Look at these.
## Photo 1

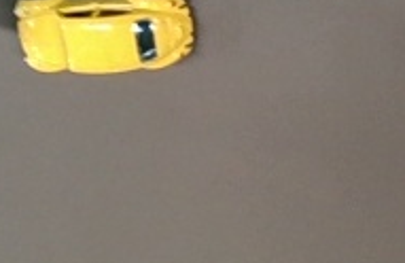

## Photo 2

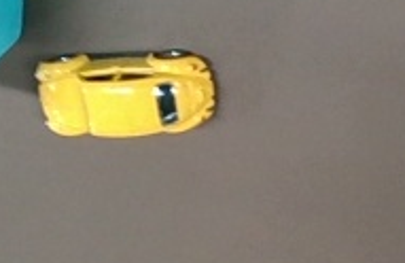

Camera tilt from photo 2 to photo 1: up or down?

Down

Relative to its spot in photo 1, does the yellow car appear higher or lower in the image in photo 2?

Lower

